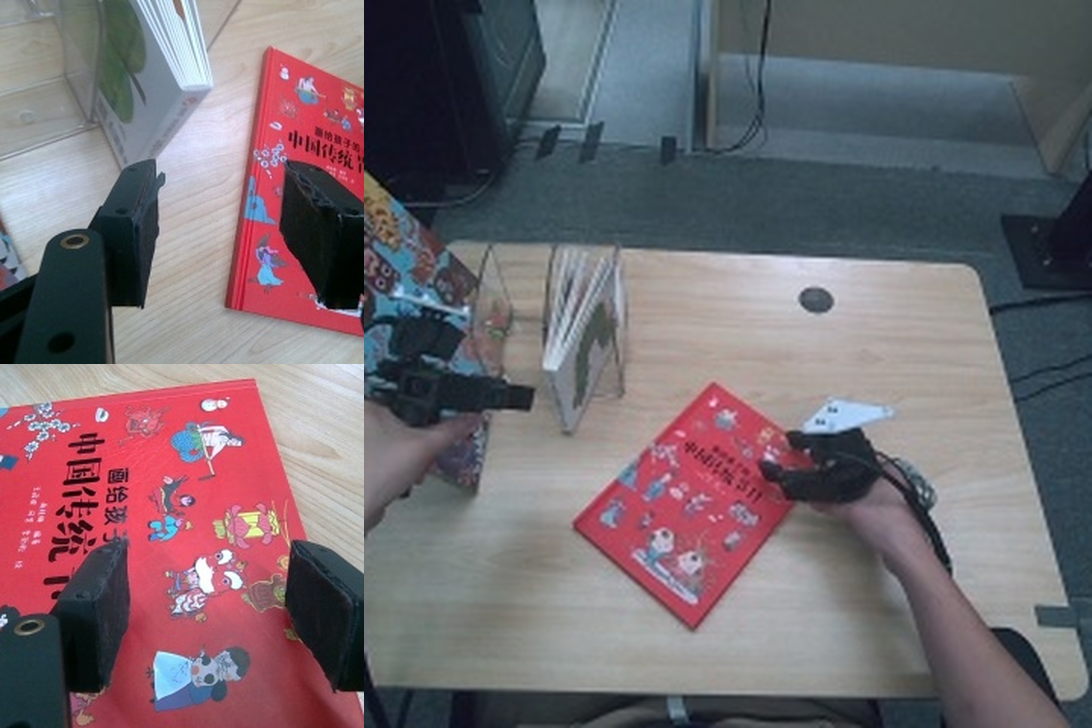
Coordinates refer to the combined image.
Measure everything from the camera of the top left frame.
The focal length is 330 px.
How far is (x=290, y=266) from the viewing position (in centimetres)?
26.5

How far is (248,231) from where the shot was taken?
0.261 m

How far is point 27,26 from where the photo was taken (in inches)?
10.29

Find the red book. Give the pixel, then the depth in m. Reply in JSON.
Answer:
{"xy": [331, 129], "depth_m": 0.317}

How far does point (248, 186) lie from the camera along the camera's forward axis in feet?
0.904

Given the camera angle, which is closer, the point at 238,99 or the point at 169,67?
the point at 169,67

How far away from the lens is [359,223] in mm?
72

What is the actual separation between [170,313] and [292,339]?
0.340 feet

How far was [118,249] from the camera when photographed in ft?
0.254

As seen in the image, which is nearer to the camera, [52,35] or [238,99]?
[52,35]

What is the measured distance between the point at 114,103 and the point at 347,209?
0.166 metres

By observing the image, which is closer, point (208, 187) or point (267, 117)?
point (208, 187)

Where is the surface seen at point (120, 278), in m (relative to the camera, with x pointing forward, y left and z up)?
(0.080, 0.015, -0.023)

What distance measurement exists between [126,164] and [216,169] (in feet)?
0.269

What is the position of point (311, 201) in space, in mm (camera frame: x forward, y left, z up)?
(84, -33, -5)

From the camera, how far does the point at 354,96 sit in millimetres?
340

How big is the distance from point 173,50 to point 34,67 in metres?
0.167

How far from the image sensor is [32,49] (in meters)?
0.258
